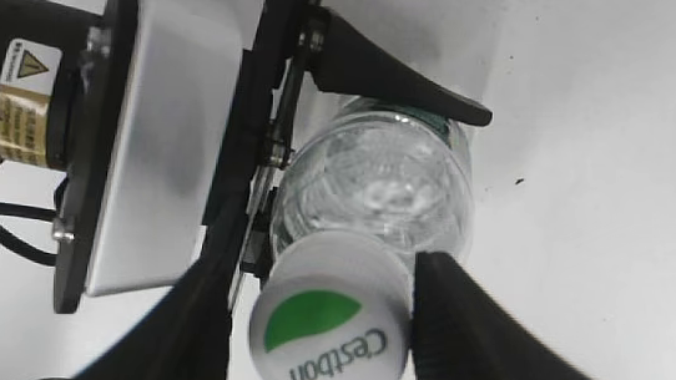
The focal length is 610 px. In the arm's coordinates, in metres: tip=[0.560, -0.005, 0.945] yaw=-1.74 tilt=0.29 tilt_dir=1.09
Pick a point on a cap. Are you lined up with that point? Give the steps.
Cap: pixel (327, 342)
Spot straight below the gripper: (321, 299)
Error right in the image ≈ 0.004 m
Error up in the image ≈ -0.001 m
Image right, in the arm's axes = (cos(yaw), sin(yaw)) = (cos(-1.74), sin(-1.74)) = (-0.168, -0.986)
Image up, in the arm's axes = (-sin(yaw), cos(yaw)) = (0.986, -0.168)
Move = error right × image right + error up × image up = 0.004 × (-0.168, -0.986) + (-0.001) × (0.986, -0.168) = (-0.002, -0.004) m
New position = tip + move = (0.560, -0.005) + (-0.002, -0.004) = (0.558, -0.009) m
Length of the move = √((-0.002)² + (-0.004)²) = 0.004 m
Lined up (within 0.02 m)? 0.004 < 0.02, so yes
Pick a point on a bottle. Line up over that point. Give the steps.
Bottle: pixel (387, 176)
Spot straight below the gripper: (321, 299)
Error right in the image ≈ 0.004 m
Error up in the image ≈ 0.007 m
Image right, in the arm's axes = (cos(yaw), sin(yaw)) = (cos(-1.74), sin(-1.74)) = (-0.168, -0.986)
Image up, in the arm's axes = (-sin(yaw), cos(yaw)) = (0.986, -0.168)
Move = error right × image right + error up × image up = 0.004 × (-0.168, -0.986) + 0.007 × (0.986, -0.168) = (0.006, -0.005) m
New position = tip + move = (0.560, -0.005) + (0.006, -0.005) = (0.566, -0.010) m
Length of the move = √(0.006² + (-0.005)²) = 0.008 m
Lined up before the move (within 0.02 m)? 0.008 < 0.02, so yes
